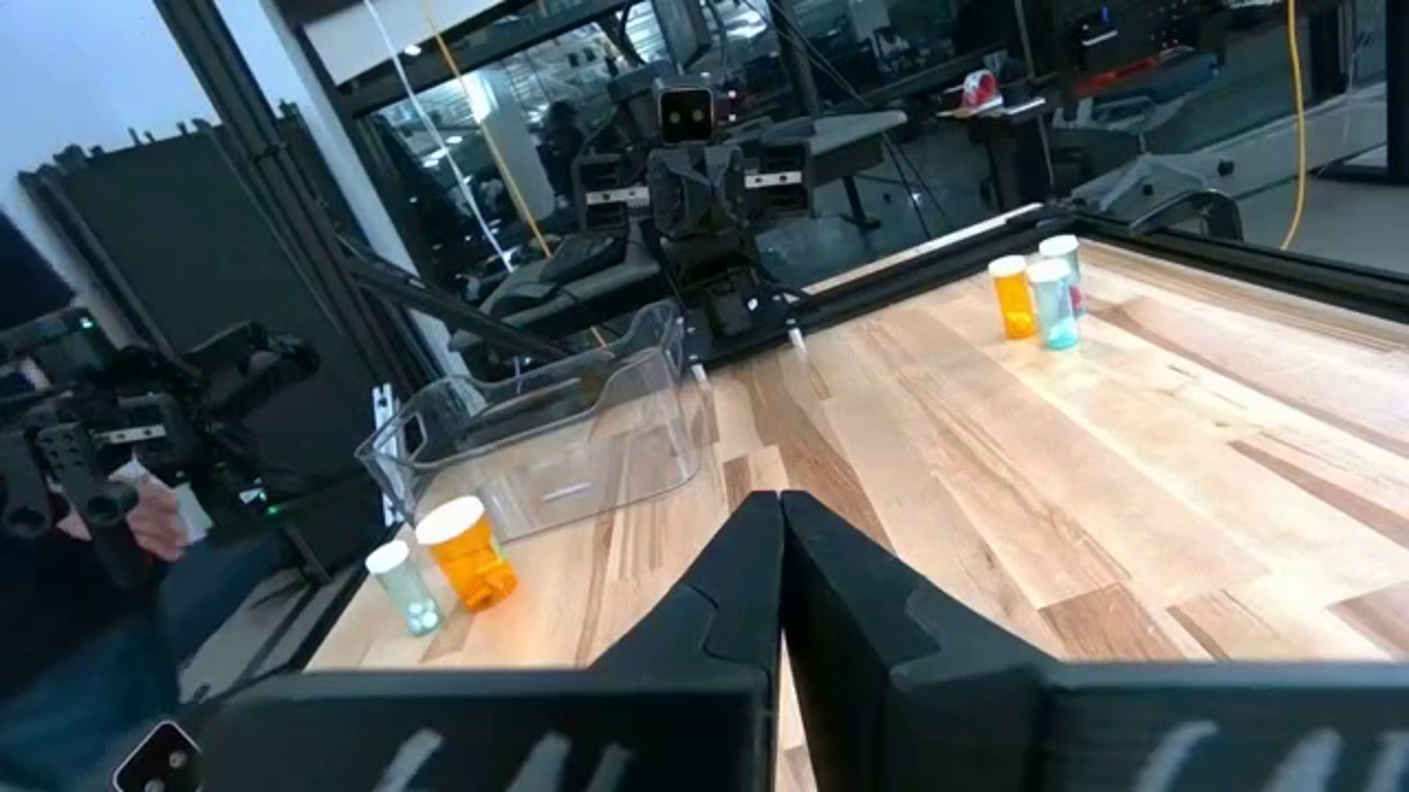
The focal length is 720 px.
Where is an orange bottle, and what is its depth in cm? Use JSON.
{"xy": [456, 526], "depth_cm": 45.4}
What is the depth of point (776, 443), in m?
0.558
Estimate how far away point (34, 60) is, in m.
2.658
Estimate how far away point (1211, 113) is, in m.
3.477
